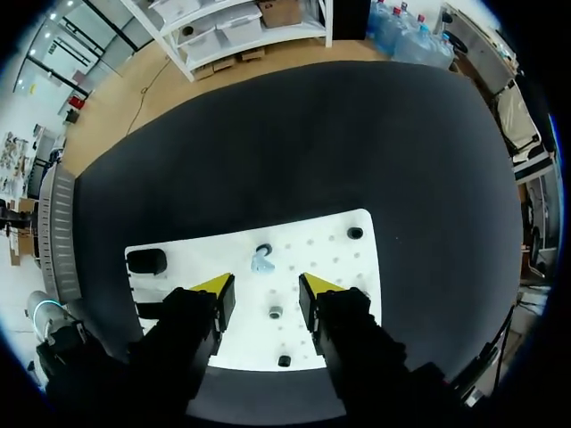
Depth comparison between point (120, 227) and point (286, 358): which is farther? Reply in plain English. Point (120, 227) is further.
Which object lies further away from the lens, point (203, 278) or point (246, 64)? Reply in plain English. Point (246, 64) is deeper.
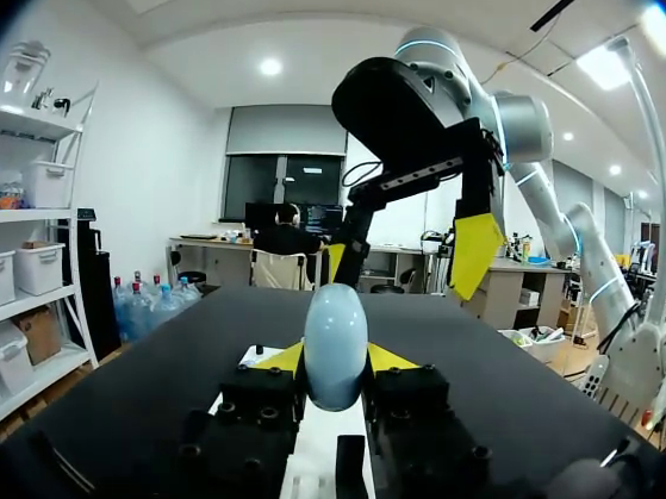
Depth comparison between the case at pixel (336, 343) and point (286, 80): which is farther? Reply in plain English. Point (286, 80) is further.
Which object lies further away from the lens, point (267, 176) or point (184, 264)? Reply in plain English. Point (267, 176) is deeper.
